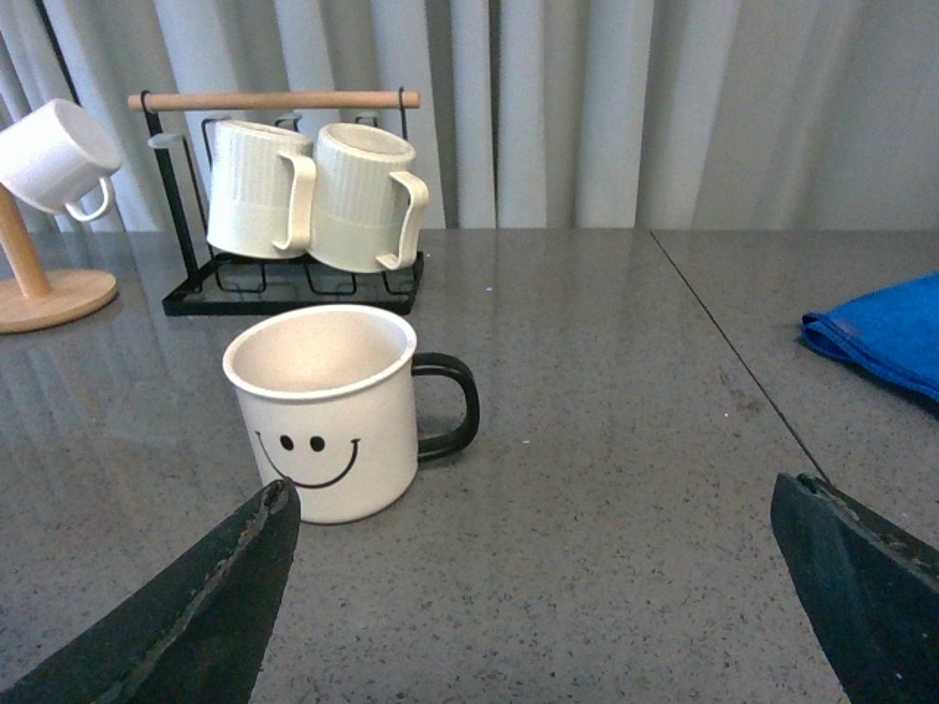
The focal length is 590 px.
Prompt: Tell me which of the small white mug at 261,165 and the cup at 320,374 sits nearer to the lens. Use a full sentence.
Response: Between the small white mug at 261,165 and the cup at 320,374, the one more in the foreground is the cup.

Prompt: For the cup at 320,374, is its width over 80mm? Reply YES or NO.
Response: YES

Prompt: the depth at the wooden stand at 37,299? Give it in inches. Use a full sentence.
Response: Measured from the camera, the wooden stand at 37,299 is 21.0in away.

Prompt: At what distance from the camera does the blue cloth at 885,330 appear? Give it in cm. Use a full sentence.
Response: The blue cloth at 885,330 has a depth from the camera of 42.3cm.

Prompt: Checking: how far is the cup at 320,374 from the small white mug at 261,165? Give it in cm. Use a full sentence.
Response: The distance from the cup at 320,374 to the small white mug at 261,165 is 20.5cm.

